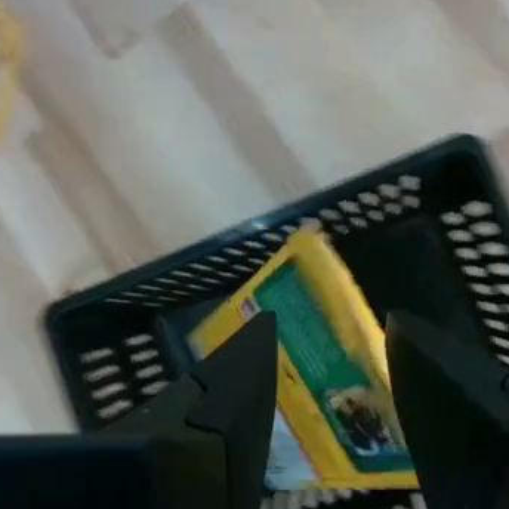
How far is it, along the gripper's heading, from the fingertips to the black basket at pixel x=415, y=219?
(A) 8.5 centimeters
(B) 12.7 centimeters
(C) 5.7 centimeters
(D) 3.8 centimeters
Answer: (A)
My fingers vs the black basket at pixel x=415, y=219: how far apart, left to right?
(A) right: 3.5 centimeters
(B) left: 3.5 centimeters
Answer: (A)
